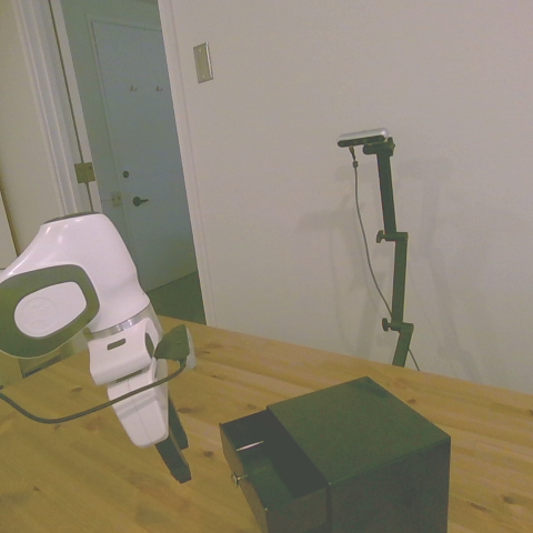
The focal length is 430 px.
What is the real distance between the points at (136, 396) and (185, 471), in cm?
14.6
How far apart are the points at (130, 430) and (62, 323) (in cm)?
13.1
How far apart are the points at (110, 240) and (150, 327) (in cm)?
10.9
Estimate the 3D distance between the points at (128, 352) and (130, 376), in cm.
2.6
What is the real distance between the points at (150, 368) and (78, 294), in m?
0.109
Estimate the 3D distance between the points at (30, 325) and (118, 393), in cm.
11.2
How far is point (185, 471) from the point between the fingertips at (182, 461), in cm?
4.7
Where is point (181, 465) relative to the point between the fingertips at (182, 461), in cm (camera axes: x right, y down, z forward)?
0.3, -1.7, -5.0
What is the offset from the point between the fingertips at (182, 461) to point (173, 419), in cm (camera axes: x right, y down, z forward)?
-1.5, -4.7, 2.5
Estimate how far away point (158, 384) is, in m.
0.517
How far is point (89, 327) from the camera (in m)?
0.489
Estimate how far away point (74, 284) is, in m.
0.445
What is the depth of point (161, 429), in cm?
45.4
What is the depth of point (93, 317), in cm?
46.5
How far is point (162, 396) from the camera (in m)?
0.514
